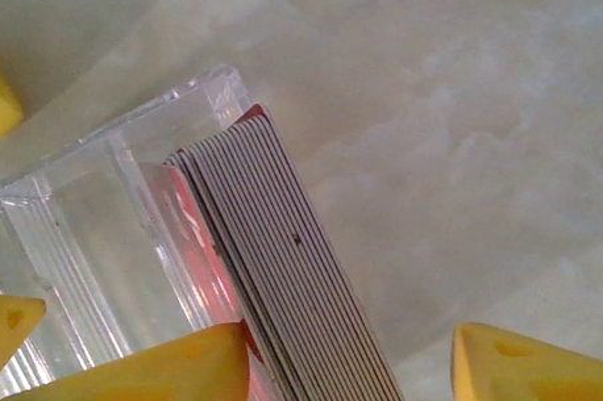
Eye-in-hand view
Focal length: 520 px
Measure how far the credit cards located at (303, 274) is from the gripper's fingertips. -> 17 millimetres.
